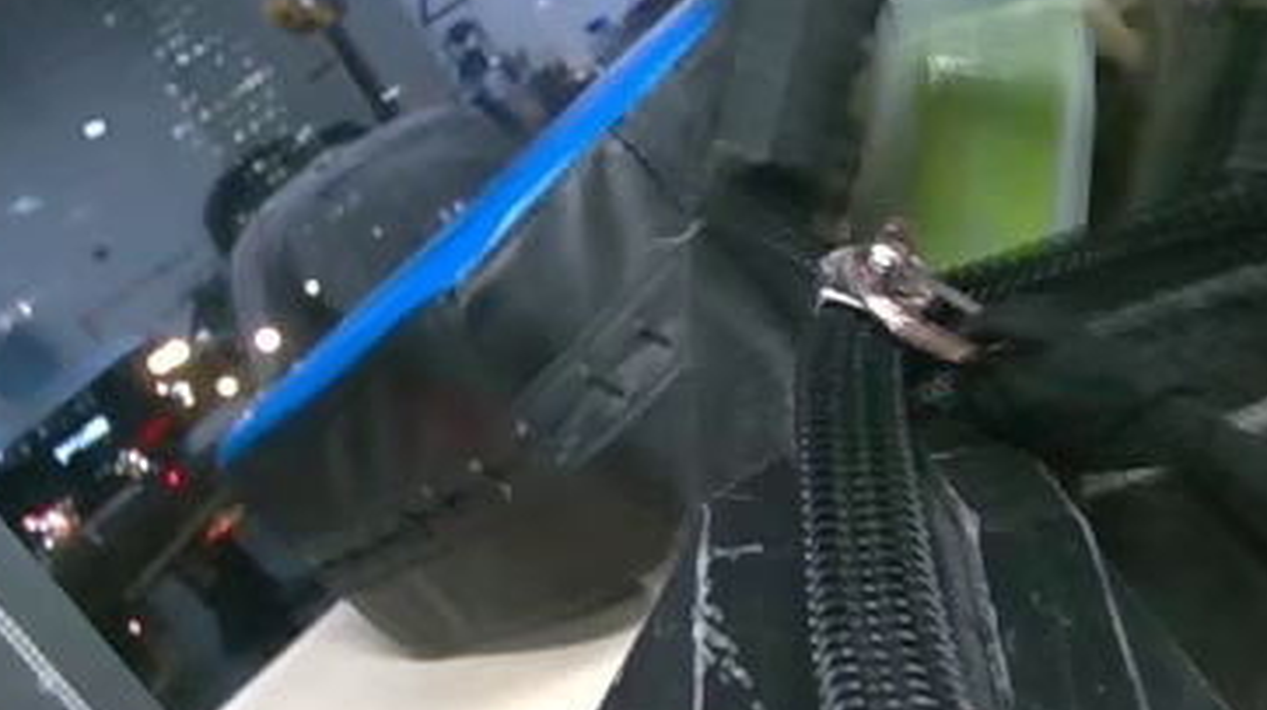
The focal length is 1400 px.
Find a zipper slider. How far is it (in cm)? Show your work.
Position in the image: (880, 278)
Edges: (835, 250), (970, 317)
Span in the image = √((970 − 835)² + (317 − 250)²) = 151 px
True span ≈ 1.1 cm
Distance = focal length × true span ÷ span in the image = 1400 × 1.1 ÷ 151 = 10.2 cm
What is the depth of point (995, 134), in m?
0.121
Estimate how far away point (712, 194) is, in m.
0.117
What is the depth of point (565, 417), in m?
0.388
